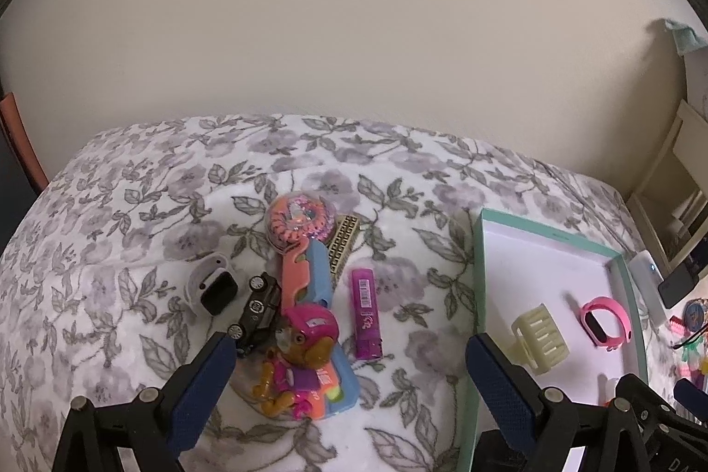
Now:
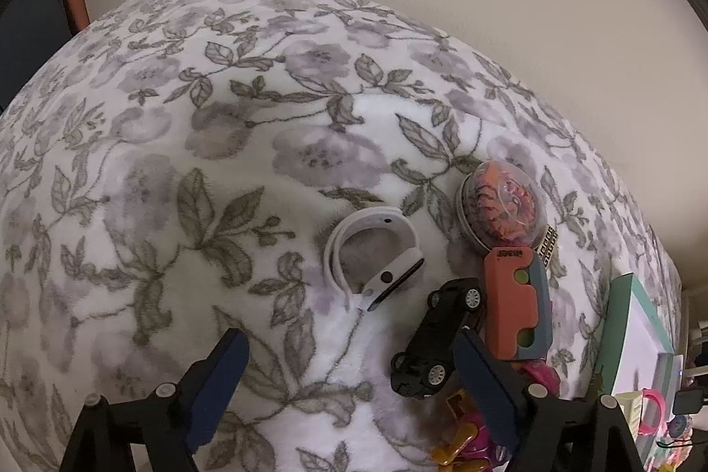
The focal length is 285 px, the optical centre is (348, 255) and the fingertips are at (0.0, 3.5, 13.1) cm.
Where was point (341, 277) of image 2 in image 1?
[198, 301]
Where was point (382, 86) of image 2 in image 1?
[224, 181]
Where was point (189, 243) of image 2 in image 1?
[126, 307]
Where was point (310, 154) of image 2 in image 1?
[181, 242]
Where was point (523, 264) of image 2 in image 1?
[301, 250]
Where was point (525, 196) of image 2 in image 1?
[316, 206]
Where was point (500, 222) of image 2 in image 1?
[290, 232]
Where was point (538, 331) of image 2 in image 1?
[310, 287]
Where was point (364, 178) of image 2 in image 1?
[210, 244]
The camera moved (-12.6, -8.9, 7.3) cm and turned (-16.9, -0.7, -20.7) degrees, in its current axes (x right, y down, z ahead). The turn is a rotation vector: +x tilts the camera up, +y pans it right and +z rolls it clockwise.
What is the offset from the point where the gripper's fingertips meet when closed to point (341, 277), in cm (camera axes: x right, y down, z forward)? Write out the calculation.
Same point in image 1: (198, 301)
Lens distortion: too large to triangulate
Depth by eye: about 14.2 cm
Right of the camera = (x - centre x) * depth / focal length = (341 - 348) * 14.2 / 285 = -0.3 cm
Down from the camera = (y - centre y) * depth / focal length = (277 - 255) * 14.2 / 285 = 1.1 cm
Offset = (right, down, depth) - fingertips = (-0.3, 1.1, 14.2) - (0.0, 3.5, 13.1) = (-0.3, -2.4, 1.1) cm
Between the fingers? no
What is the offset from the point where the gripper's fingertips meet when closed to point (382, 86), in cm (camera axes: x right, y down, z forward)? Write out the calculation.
Same point in image 1: (224, 181)
Lens distortion: too large to triangulate
Depth by eye: about 21.6 cm
Right of the camera: about 3.0 cm
Down from the camera: about -14.8 cm
Offset = (right, down, depth) - fingertips = (3.0, -14.8, 21.6) - (0.0, 3.5, 13.1) = (3.0, -18.3, 8.5) cm
Between the fingers? no
